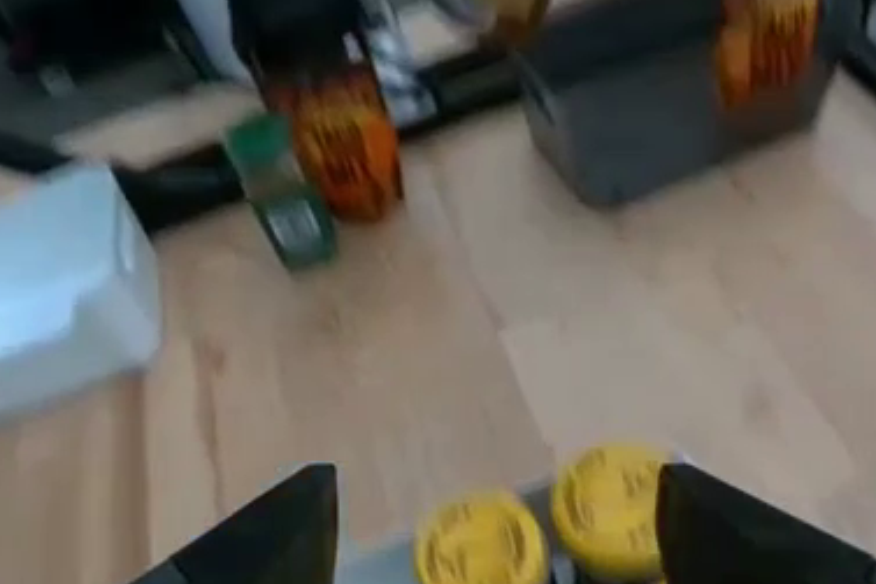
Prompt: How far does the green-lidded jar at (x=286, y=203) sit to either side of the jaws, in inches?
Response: 4.1 left

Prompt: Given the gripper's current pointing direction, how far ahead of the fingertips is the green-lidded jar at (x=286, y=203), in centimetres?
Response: 40.2

